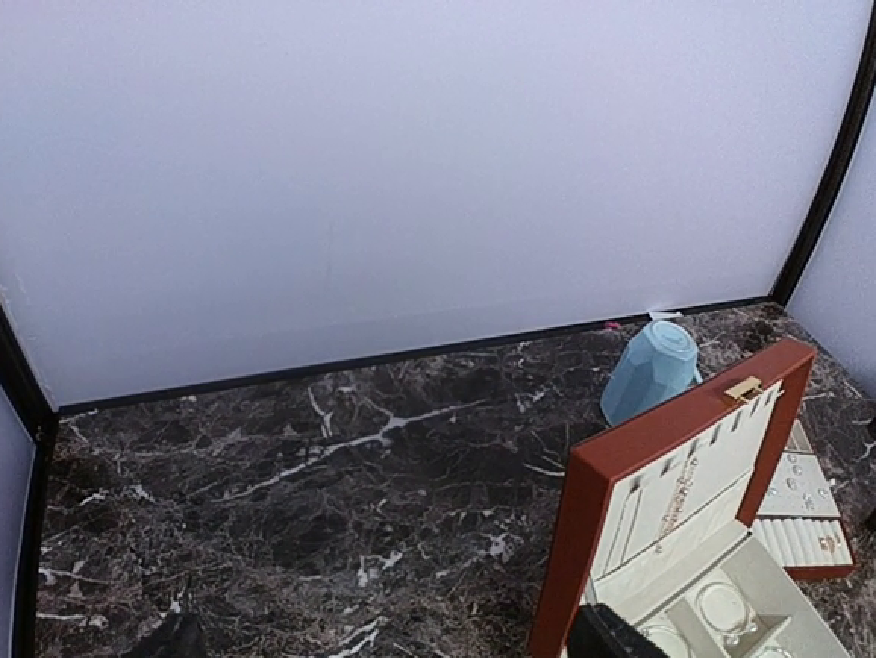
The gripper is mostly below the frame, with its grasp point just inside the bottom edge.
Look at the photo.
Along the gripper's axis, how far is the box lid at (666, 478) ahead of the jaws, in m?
About 0.150 metres

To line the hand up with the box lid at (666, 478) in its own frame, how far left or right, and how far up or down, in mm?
Right by 159 millimetres; down by 76 millimetres

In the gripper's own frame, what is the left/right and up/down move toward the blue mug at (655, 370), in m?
Right by 0.259 metres; down by 0.099 metres

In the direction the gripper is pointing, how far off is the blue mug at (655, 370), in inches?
About 13.7 inches

